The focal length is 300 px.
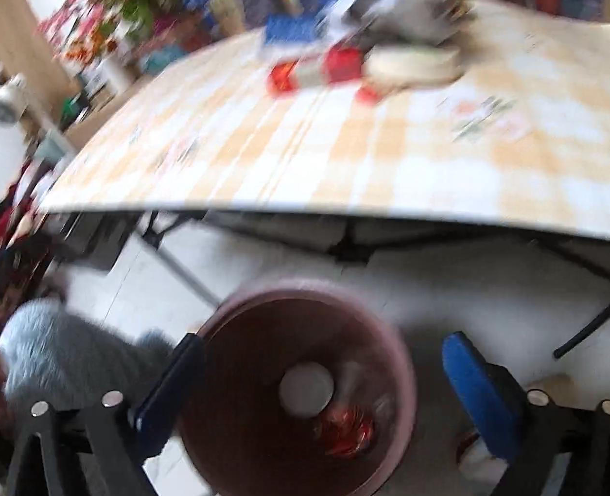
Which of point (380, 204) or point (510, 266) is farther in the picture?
point (510, 266)

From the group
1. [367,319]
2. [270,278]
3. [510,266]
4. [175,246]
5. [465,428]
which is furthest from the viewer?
[175,246]

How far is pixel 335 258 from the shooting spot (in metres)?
0.37

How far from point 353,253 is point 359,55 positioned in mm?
225

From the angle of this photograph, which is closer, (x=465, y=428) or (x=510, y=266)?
(x=465, y=428)

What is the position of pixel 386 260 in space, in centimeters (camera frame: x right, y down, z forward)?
(19.3, 3.0, 69.3)

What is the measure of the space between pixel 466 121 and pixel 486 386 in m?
0.18

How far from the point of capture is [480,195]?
138 mm

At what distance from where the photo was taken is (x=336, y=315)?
34.7 cm

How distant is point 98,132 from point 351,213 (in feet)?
2.29

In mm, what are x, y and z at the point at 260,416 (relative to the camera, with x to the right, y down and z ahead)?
(-70, 250, 395)

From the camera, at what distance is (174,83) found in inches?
19.67

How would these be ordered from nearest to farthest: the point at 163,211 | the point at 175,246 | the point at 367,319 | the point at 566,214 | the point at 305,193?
the point at 566,214
the point at 305,193
the point at 163,211
the point at 367,319
the point at 175,246

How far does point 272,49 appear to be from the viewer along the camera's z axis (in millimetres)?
272

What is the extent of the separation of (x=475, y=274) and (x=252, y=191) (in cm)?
58.4

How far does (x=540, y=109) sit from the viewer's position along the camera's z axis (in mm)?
161

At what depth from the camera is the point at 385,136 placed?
7.39 inches

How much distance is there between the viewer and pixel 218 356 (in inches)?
13.71

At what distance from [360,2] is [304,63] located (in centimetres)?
8.7

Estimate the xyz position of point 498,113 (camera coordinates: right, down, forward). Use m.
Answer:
(0.141, -0.101, 0.171)

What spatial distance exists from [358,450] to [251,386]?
0.617ft

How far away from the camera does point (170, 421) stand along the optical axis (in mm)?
77
